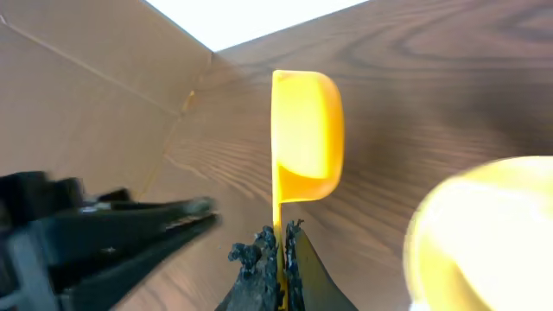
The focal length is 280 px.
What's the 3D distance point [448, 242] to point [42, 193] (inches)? Approx. 9.5 inches
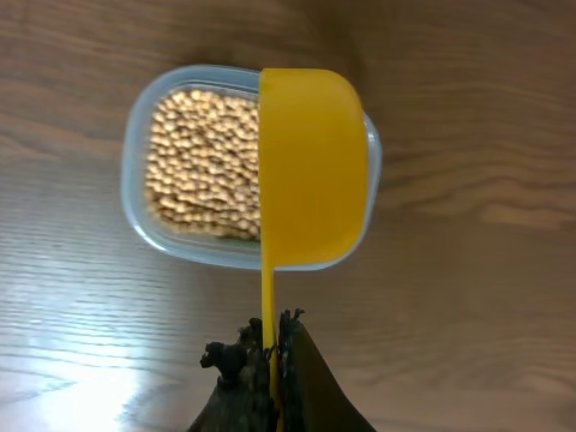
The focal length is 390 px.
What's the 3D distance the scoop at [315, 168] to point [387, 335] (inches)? Approx. 12.8 inches
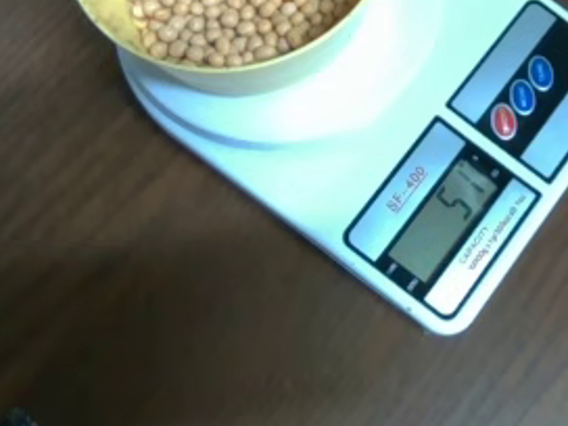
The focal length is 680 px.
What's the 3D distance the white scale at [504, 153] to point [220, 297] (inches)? Approx. 5.3 inches
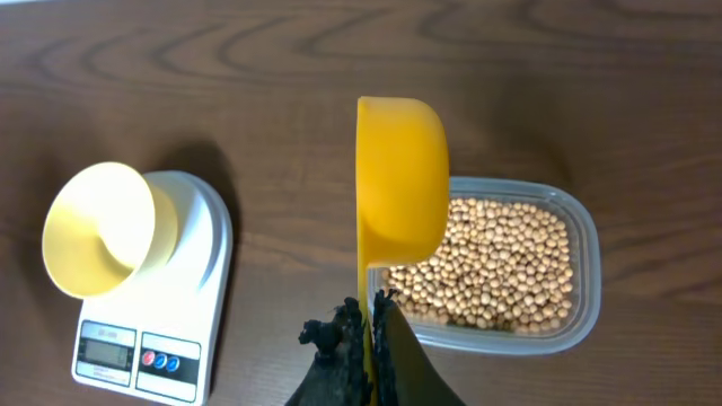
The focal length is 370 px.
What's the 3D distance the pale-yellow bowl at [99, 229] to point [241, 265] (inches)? Approx. 5.7 inches
